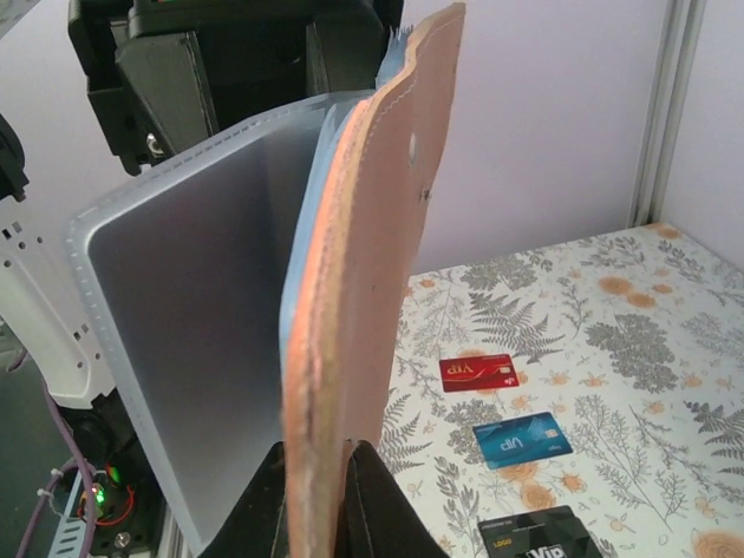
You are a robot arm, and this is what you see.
which is nearer, the red card at <484, 372> or the blue card at <523, 439>
Answer in a sentence.
Answer:
Measured from the camera, the closer of the red card at <484, 372> and the blue card at <523, 439> is the blue card.
What's the real length of the blue card at <523, 439>, longest dimension? Answer in a sentence.
Answer:
The span of the blue card at <523, 439> along its longest direction is 3.4 in.
Before I do anything, I need to know how wide the blue card at <523, 439> is. Answer in a sentence.
Answer:
A gripper closing on the blue card at <523, 439> needs an opening of about 1.8 in.
